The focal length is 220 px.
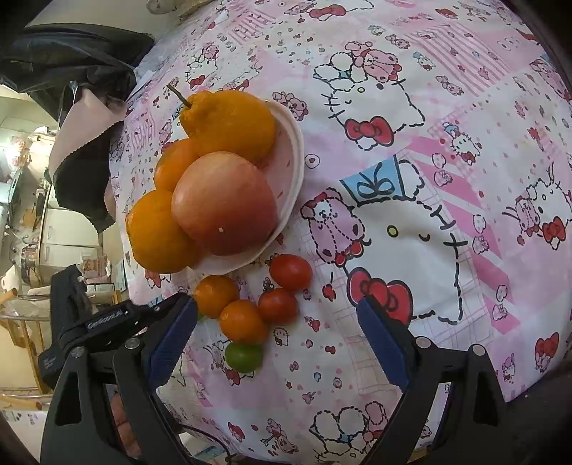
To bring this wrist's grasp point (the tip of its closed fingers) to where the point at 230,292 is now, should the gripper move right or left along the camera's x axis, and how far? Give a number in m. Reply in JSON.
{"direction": "left", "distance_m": 0.045}

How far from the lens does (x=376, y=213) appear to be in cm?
15.4

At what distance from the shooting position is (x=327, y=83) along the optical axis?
0.610 feet

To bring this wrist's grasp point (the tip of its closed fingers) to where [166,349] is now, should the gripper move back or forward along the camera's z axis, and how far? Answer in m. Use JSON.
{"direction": "back", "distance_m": 0.057}

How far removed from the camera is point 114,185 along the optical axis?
1.368 feet

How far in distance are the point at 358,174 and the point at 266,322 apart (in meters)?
0.15

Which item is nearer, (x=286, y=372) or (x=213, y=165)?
(x=213, y=165)

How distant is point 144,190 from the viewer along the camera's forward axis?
0.35 m

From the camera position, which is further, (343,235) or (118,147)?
(118,147)

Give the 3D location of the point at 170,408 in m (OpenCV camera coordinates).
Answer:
(-0.184, 0.293, 0.260)

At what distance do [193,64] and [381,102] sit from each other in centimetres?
41.6

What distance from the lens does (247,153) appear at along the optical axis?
7.17 inches

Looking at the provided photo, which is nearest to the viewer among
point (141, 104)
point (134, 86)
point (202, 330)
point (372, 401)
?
point (372, 401)

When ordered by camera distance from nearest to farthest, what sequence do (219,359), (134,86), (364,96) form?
(364,96), (219,359), (134,86)

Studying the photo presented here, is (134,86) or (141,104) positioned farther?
(134,86)

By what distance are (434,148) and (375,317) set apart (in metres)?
0.14

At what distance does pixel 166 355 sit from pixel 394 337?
93 mm

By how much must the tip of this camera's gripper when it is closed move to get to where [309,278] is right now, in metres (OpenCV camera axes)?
(0.025, -0.004, 0.041)

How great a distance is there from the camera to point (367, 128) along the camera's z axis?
6.48 inches

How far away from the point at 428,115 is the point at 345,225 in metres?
0.12

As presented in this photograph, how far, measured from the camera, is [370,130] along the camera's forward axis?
0.16 meters

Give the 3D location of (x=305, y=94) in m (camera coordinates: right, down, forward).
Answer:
(0.030, -0.152, 0.197)

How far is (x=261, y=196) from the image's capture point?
0.478ft

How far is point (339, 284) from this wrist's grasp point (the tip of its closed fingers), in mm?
58

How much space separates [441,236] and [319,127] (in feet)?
0.48

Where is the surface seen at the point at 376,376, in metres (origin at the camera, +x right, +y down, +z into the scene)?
(0.076, 0.105, 0.130)

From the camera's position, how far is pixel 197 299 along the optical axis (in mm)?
194
